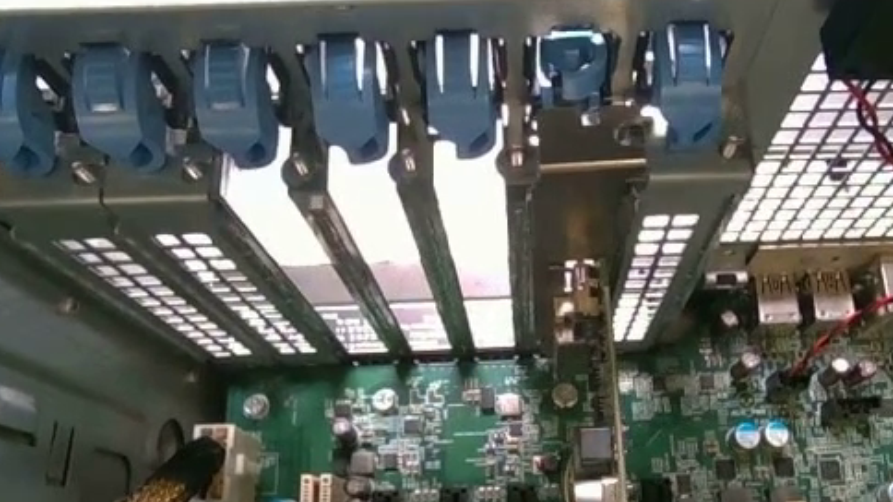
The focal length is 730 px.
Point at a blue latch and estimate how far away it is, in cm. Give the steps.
Location: (6, 122)
Opposite edges: (4, 50), (4, 168)
Apparent size = 168 - 50 = 118 px
True size: about 2.0 cm
Depth = focal length * true size / apparent size = 730 * 2.0 / 118 = 12.4 cm
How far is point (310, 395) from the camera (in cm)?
23.5
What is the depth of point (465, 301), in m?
0.198
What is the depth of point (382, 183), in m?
0.140
